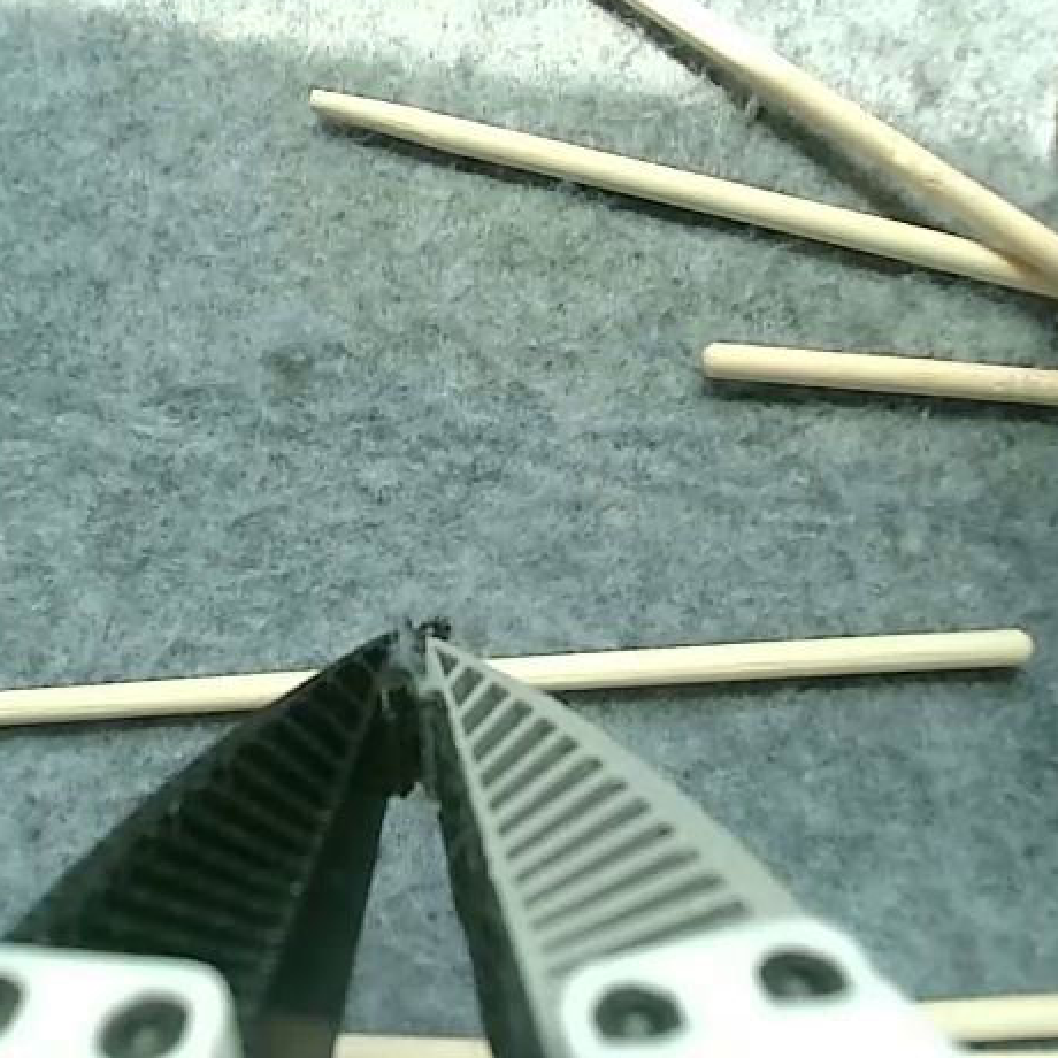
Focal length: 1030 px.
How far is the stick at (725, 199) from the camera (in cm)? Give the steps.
Real size ≈ 12.5 cm
Edge pixels: (312, 100), (1043, 276)
Apparent size = √((1043 − 312)² + (276 − 100)²) = 752 px
Distance from the camera = focal length × real size ÷ apparent size = 1030 × 12.5 ÷ 752 = 17.1 cm
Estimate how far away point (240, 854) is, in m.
0.090
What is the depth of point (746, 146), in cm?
17.8
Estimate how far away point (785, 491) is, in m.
0.167
